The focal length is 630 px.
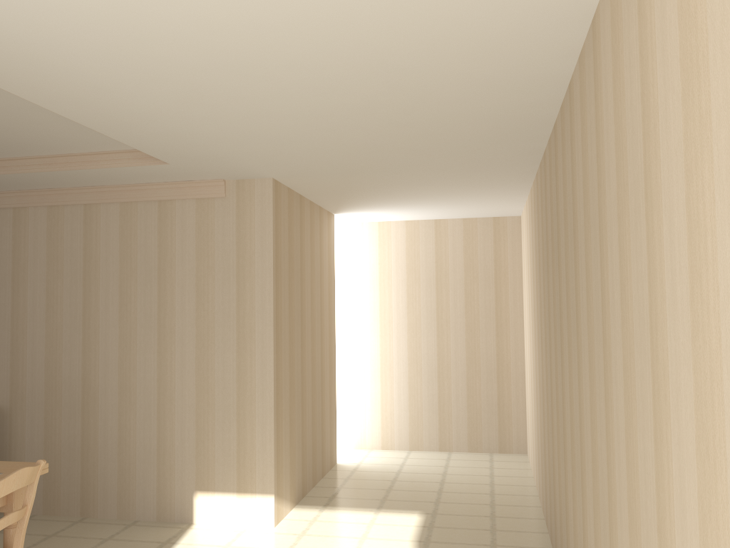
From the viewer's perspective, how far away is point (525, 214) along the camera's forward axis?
19.4ft

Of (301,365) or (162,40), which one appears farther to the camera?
(301,365)

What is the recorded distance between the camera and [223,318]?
4620 millimetres

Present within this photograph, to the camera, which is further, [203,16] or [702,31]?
[203,16]

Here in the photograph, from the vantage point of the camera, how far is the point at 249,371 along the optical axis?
15.0ft

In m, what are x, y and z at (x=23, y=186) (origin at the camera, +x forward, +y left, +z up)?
(4.80, 2.60, 0.66)

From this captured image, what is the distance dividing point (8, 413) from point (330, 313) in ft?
9.32

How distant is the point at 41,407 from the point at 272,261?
2.16m

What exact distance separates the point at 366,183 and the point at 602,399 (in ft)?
10.0

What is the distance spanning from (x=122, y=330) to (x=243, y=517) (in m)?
1.65

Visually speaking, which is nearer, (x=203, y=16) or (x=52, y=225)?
(x=203, y=16)

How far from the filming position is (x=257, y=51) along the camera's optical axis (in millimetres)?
2352

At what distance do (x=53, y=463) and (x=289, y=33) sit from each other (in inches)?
160

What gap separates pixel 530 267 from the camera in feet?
17.8

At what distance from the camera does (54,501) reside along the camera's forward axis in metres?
4.80

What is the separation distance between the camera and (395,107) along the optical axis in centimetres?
303

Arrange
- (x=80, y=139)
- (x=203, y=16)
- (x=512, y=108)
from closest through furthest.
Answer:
(x=203, y=16) → (x=512, y=108) → (x=80, y=139)

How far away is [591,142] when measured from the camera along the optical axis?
221 cm

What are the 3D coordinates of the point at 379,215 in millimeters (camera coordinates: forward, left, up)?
(6525, -151, 607)

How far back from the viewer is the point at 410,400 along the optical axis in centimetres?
684

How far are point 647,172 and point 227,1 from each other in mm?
1341

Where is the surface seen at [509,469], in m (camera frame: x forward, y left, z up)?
(5.97, -1.36, -1.85)

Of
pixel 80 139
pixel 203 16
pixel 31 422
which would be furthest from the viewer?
pixel 31 422
